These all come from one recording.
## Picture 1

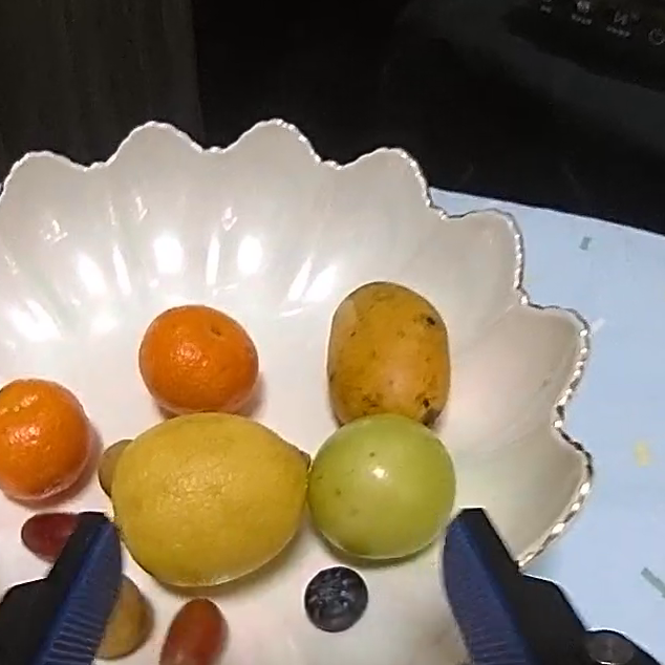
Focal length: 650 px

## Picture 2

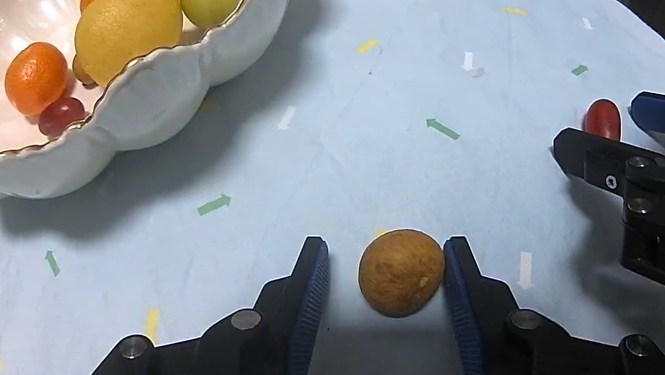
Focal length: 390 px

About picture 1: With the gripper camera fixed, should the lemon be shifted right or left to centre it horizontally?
right
